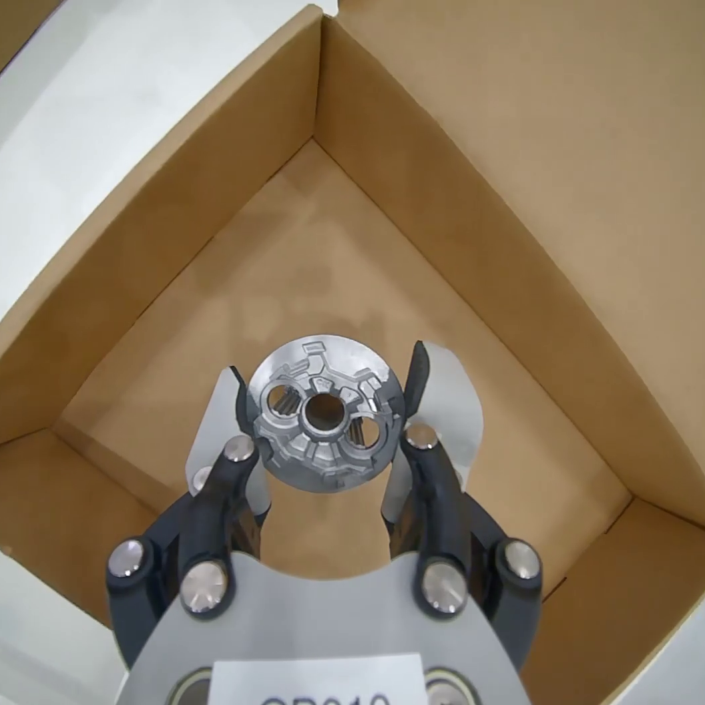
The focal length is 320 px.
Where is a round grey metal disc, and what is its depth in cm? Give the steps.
Position in the image: (326, 414)
Edges: (326, 335), (326, 491)
Span in pixels = 491 - 335 = 156 px
Real span: about 5.4 cm
Depth = focal length * real span / span in pixels = 320 * 5.4 / 156 = 11.1 cm
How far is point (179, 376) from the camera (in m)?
0.17
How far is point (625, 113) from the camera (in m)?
0.10
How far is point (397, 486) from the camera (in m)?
0.09
